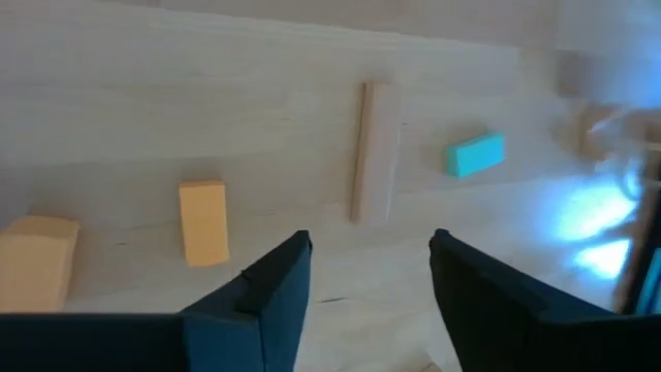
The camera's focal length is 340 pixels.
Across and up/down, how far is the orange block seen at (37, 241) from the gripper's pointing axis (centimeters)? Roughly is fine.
left: 18cm; down: 4cm
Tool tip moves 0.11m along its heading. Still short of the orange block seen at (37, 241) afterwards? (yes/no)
no
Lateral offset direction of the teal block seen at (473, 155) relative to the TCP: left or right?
right
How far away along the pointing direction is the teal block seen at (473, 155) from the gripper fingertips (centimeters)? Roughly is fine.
22cm
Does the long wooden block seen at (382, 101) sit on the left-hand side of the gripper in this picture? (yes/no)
no
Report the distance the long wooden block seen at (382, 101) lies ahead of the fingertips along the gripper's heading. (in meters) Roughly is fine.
0.19m
